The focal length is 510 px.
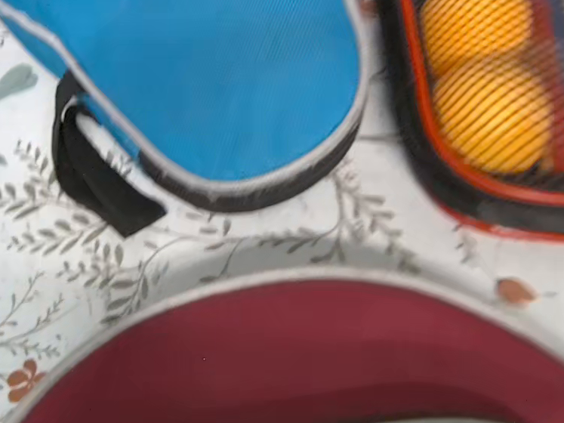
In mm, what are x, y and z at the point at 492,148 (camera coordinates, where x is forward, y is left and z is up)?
(165, -65, 19)

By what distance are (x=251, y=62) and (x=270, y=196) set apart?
48 millimetres

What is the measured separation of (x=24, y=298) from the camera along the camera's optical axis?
0.184 m

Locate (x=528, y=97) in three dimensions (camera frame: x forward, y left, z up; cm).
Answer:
(16.9, -7.9, 3.5)

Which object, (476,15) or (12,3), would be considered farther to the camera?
(12,3)

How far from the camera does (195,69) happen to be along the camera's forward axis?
18.7 cm

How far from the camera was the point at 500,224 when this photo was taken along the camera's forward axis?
17.6cm

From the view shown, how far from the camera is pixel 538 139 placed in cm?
16.6

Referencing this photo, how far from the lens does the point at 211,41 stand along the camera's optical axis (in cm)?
19.0

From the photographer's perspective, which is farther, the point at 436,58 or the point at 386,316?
the point at 436,58

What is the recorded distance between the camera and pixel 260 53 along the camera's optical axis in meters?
0.185

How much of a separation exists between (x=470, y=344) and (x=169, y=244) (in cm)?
10.7

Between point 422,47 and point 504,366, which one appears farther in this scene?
point 422,47

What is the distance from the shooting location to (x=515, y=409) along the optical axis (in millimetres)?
130

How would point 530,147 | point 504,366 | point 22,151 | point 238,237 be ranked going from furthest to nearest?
point 22,151
point 238,237
point 530,147
point 504,366

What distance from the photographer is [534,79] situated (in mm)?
171

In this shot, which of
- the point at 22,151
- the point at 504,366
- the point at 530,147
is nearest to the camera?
the point at 504,366

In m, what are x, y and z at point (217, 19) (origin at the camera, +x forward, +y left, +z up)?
(0.195, 0.026, 0.071)

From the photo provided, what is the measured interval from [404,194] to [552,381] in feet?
0.255

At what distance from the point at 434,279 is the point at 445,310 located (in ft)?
0.123

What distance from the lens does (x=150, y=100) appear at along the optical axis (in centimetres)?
18.6

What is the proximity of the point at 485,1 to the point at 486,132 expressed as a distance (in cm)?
5.2
